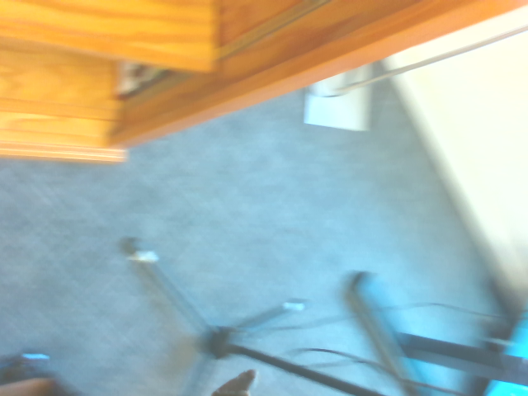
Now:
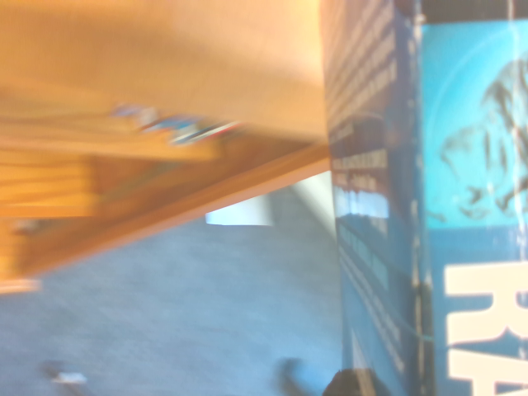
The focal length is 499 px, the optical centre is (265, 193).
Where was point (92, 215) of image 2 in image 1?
[213, 73]
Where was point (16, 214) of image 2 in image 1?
[136, 57]
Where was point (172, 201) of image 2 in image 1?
[322, 47]
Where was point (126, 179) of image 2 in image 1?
[261, 26]
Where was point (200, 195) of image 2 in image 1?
[366, 34]
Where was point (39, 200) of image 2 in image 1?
[160, 45]
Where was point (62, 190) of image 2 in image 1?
[184, 38]
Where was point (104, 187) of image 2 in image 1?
[230, 39]
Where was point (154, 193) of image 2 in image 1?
[298, 39]
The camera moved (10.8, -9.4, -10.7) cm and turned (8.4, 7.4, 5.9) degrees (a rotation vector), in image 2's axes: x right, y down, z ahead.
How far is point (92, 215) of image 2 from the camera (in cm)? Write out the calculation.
In image 1: (213, 73)
Lens distortion: small
Without the rotation = (213, 73) rotated by (-8.4, -7.4, -5.9) degrees = (140, 156)
Shift in y = 156 - 215 = -59 px
Pixels from centre = 156 - 193 = -37 px
Depth = (focal length * move down - pixels from centre * move ahead) / shift = (499 * (-9.4) - (-37) * (-10.7)) / (-59) = (-4690.6 - 395.9) / (-59) = -5086.5 / (-59) = 86.2 cm
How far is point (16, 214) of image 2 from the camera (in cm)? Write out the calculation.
In image 1: (136, 57)
Lens distortion: small
Without the rotation = (136, 57) rotated by (-8.4, -7.4, -5.9) degrees = (59, 146)
Shift in y = 146 - 214 = -68 px
Pixels from centre = 146 - 193 = -47 px
Depth = (focal length * move down - pixels from centre * move ahead) / shift = (499 * (-9.4) - (-47) * (-10.7)) / (-68) = (-4690.6 - 502.9) / (-68) = -5193.5 / (-68) = 76.4 cm
